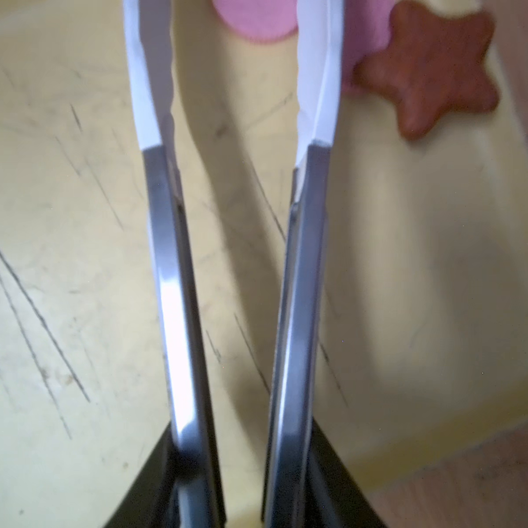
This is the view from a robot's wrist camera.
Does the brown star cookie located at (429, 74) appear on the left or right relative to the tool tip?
right

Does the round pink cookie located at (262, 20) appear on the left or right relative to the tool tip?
right

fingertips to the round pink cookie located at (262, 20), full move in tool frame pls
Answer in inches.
0.4 to the right / 4.6 up / 3.4 forward

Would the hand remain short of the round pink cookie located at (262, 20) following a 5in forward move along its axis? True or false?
false

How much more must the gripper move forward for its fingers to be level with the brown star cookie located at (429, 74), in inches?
2.7

